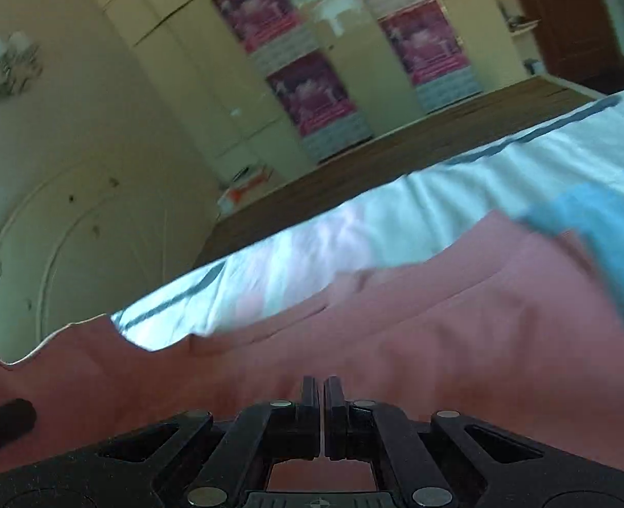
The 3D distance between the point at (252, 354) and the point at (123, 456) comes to 9.5in.
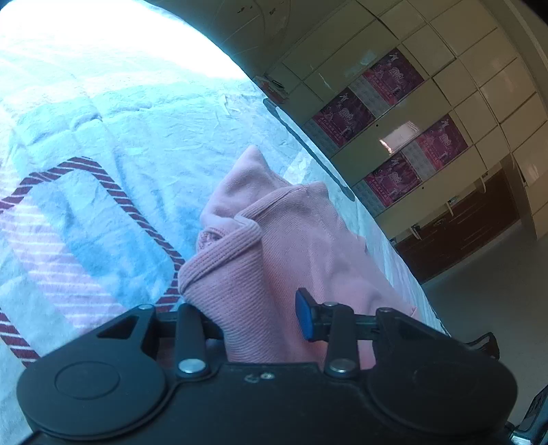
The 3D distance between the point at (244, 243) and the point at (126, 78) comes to 8.3in.
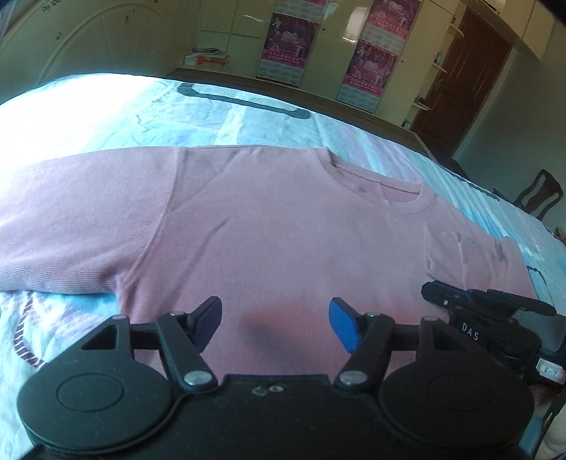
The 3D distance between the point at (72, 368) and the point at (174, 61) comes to 79.9in.
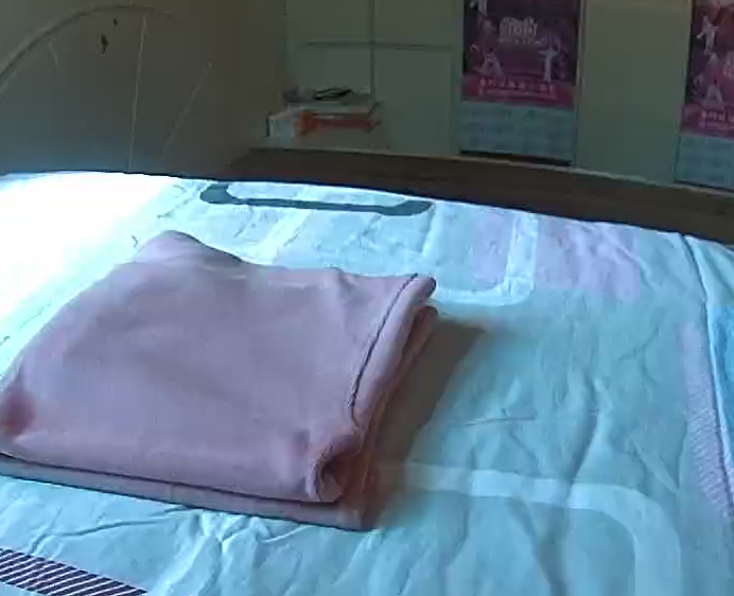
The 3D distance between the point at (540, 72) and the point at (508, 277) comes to 82.3in.
